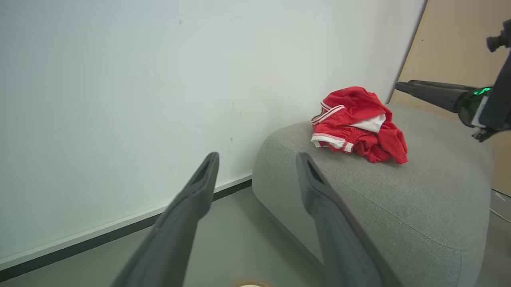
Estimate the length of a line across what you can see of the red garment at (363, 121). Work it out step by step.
Real size ≈ 14.1 cm
Edges: (356, 150), (372, 93)
Size in the image = sqrt((372 - 356)^2 + (150 - 93)^2) = 59 px
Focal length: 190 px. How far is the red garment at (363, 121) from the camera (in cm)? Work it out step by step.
Distance from the camera = focal length * real size / size in the image = 190 * 14.1 / 59 = 45.4 cm
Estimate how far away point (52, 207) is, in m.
0.43
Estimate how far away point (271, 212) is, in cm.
58.9
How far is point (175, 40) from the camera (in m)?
0.44
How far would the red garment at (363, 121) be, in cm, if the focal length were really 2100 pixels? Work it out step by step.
Distance from the camera = focal length * real size / size in the image = 2100 * 14.1 / 59 = 501.9 cm
